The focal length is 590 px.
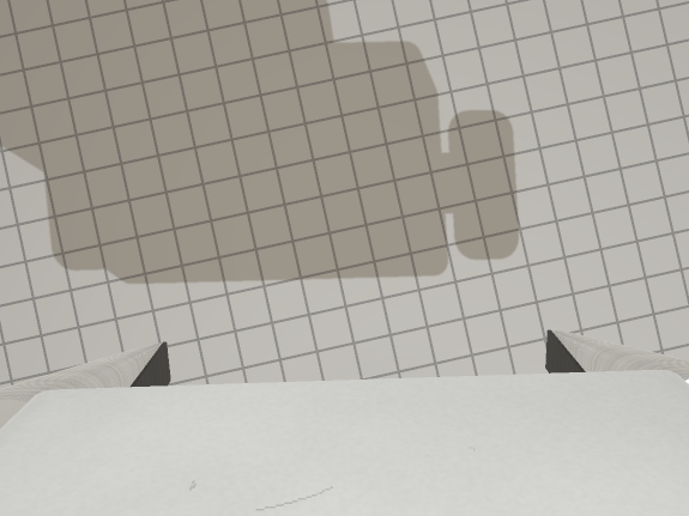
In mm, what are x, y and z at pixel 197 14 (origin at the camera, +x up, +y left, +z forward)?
(88, 53, 213)

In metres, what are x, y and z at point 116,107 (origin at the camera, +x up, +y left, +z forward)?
(0.054, 0.082, 0.214)

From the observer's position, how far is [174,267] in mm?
215

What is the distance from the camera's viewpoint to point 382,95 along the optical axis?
0.212 m

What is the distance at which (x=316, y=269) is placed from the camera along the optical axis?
214mm

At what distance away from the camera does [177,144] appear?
21.4 cm

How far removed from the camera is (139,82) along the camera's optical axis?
0.702 ft

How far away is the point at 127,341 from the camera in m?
0.216

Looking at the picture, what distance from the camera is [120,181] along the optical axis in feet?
0.705

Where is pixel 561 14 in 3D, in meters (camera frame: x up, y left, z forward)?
(0.088, -0.079, 0.210)

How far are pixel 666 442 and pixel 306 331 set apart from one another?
0.154 metres

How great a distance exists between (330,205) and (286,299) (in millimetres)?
37

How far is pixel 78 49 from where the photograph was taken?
214 millimetres

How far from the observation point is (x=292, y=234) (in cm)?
21.4
